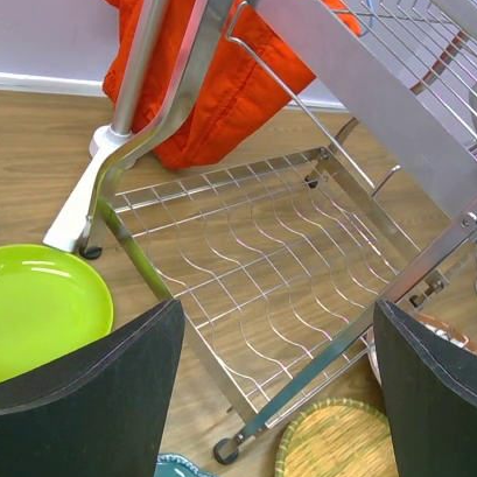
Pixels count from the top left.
**Suppose the image is cut in two down the middle and only the left piece is saved. Is the part of the woven plate near (335, 468) in the saved piece?**
no

**If the lime green plate near (14, 308) had to be moved to sit on the centre marker, should it go left or right?**
right

